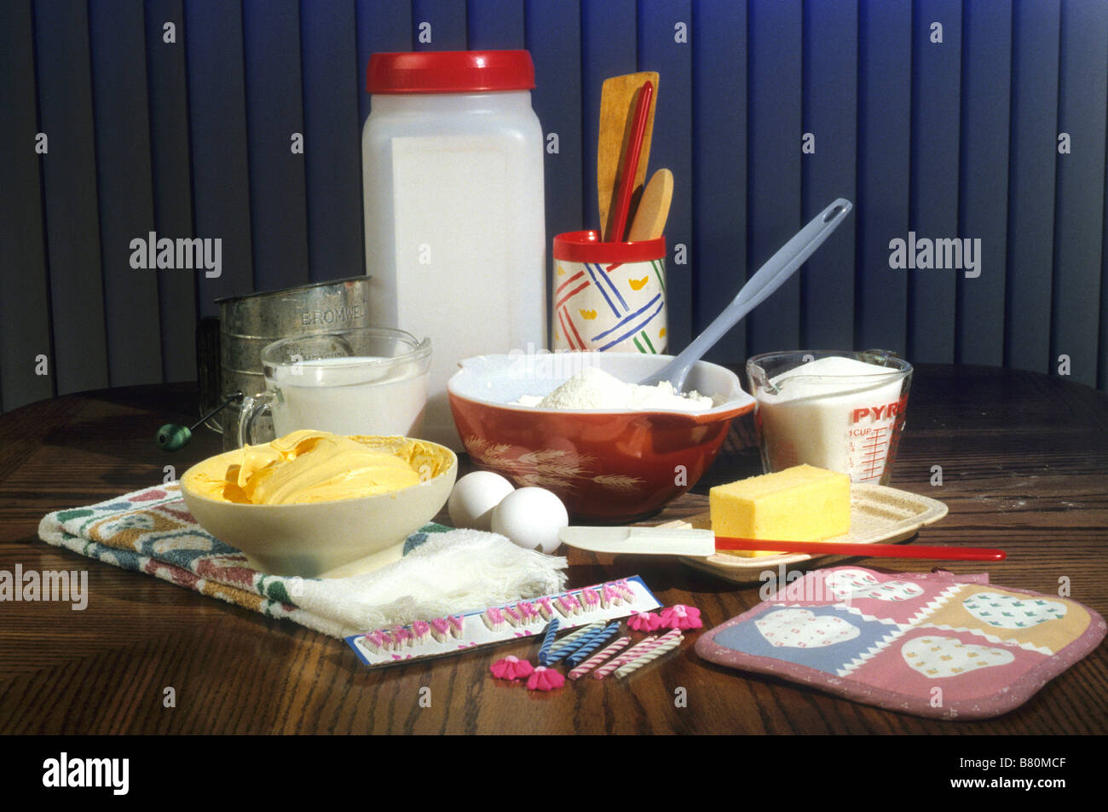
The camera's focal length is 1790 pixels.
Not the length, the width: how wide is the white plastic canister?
13 cm

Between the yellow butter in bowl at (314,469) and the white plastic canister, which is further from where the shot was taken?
the white plastic canister

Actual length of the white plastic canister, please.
30 cm

